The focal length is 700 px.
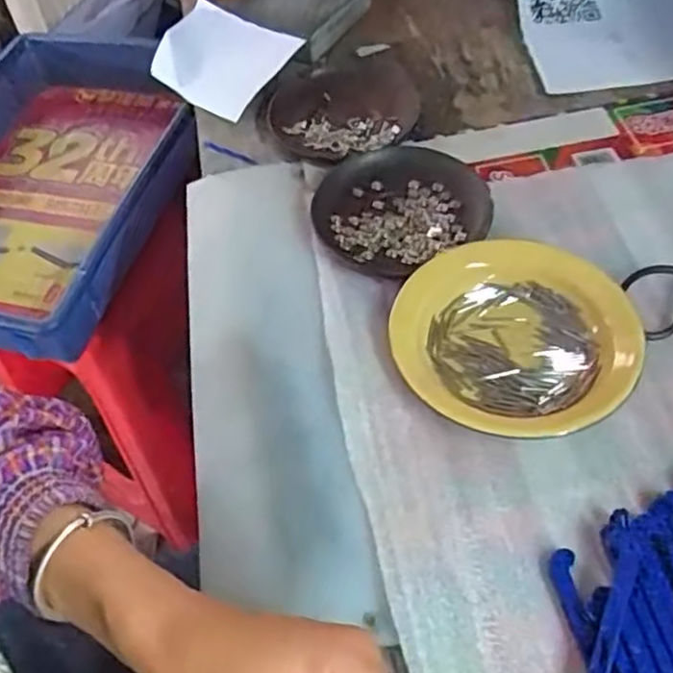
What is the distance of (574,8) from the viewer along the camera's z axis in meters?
0.62

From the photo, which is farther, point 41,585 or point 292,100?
point 292,100

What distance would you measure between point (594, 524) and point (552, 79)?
382 millimetres

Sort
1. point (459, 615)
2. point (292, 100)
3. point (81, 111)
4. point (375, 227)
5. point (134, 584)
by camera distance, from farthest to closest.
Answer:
point (81, 111), point (292, 100), point (375, 227), point (459, 615), point (134, 584)

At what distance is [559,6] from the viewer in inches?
24.71

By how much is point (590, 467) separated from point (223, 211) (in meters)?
0.29

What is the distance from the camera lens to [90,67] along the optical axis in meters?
0.86

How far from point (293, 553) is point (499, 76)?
0.41 metres

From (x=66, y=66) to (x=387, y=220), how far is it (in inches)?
23.67

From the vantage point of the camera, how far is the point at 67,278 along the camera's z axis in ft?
2.26

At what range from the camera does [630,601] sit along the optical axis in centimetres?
32.1

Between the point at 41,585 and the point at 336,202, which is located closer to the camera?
the point at 41,585

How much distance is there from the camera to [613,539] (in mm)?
334

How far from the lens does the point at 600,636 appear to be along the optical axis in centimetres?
31.2

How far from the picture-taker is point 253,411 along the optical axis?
40.4 cm

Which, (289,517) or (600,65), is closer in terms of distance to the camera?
(289,517)

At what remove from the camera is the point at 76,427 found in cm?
35.0

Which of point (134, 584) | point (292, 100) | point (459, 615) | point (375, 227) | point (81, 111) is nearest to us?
point (134, 584)

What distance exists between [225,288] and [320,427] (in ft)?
0.42

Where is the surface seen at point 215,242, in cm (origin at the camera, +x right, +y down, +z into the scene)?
(-8.5, -6.5, 48.4)

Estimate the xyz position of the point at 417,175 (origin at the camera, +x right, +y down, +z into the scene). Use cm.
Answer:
(5.6, -11.3, 49.6)

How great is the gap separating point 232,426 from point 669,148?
37.3 centimetres

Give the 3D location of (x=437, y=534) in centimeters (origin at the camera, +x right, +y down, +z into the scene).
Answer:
(5.0, 9.8, 35.1)
